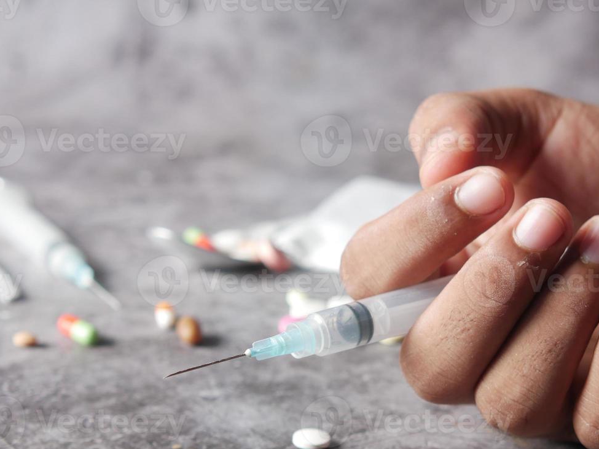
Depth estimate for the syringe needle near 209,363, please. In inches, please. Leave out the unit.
10.6
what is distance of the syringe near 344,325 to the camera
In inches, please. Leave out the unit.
11.5
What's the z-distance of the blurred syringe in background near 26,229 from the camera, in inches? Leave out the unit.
17.9
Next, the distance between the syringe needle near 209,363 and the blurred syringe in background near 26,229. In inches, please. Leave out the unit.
8.3
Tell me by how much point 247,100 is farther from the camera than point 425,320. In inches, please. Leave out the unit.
14.8
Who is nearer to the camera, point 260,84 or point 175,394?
point 175,394
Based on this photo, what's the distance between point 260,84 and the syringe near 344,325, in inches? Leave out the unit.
16.1
